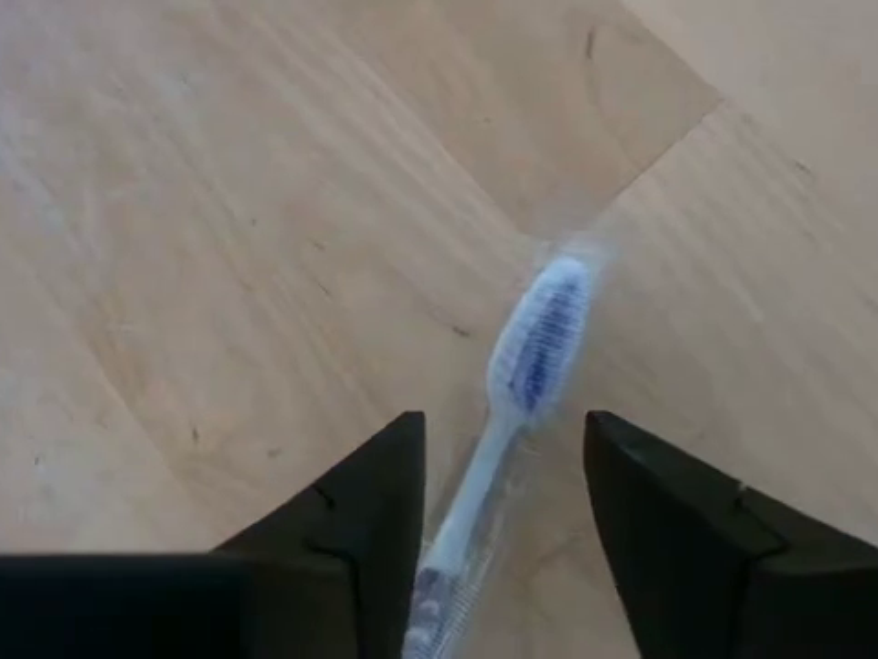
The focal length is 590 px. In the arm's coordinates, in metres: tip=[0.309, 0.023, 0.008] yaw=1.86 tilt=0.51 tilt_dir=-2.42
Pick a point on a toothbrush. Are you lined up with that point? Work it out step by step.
Toothbrush: pixel (536, 350)
Where the gripper would land: (511, 429)
Error right in the picture ~ 0.006 m
Error up in the picture ~ 0.016 m
Picture right, in the arm's axes = (cos(yaw), sin(yaw)) = (cos(1.86), sin(1.86)) = (-0.285, 0.958)
Picture up, in the arm's axes = (-sin(yaw), cos(yaw)) = (-0.958, -0.285)
Move = error right * picture right + error up * picture up = 0.006 * (-0.285, 0.958) + 0.016 * (-0.958, -0.285) = (-0.017, 0.001) m
Target = tip + move = (0.309, 0.023) + (-0.017, 0.001) = (0.292, 0.024) m
Distance to move = sqrt((-0.017)**2 + 0.001**2) = 0.017 m
Lined up (within 0.02 m)? 0.017 < 0.02, so yes
